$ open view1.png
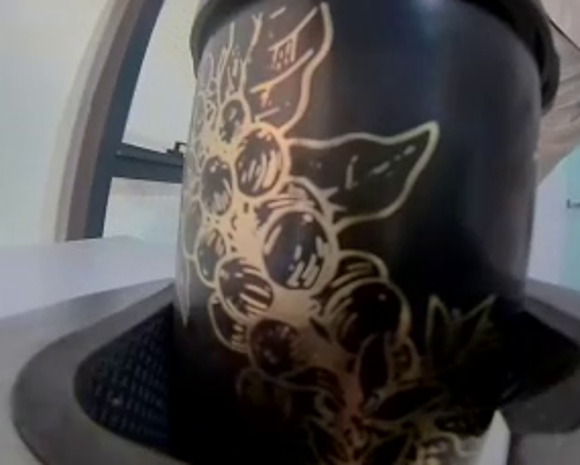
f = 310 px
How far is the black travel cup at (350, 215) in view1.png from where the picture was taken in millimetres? approx. 73 millimetres
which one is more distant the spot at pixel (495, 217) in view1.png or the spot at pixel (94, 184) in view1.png the spot at pixel (94, 184) in view1.png
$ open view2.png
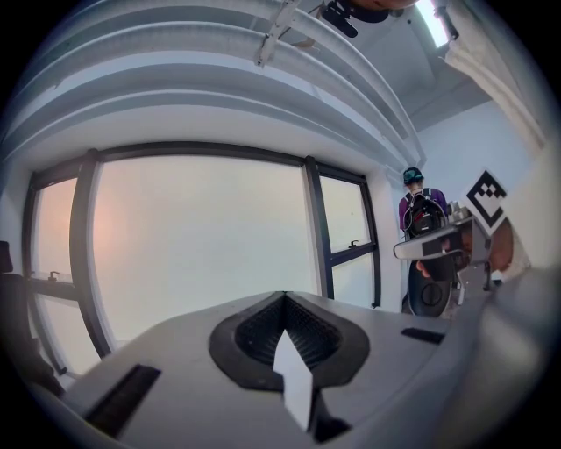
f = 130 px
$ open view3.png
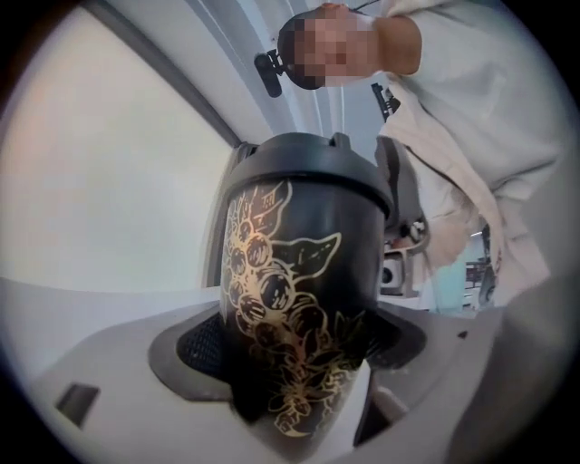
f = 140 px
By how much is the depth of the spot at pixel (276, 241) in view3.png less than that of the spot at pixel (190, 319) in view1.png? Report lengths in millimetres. 42 millimetres
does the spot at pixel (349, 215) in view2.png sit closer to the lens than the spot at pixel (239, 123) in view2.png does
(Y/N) N
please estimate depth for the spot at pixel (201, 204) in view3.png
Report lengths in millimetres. approx. 781 millimetres
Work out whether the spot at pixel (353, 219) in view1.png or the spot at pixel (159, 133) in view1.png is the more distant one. the spot at pixel (159, 133) in view1.png
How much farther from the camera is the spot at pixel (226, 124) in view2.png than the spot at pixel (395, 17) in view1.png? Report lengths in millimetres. 631 millimetres
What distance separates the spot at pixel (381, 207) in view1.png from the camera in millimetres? approx. 71 millimetres
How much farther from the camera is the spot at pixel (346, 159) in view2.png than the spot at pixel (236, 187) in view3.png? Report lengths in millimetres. 1149 millimetres
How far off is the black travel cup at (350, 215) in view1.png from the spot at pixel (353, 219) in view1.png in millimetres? approx. 1 millimetre
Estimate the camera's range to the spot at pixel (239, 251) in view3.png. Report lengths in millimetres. approx. 71 millimetres
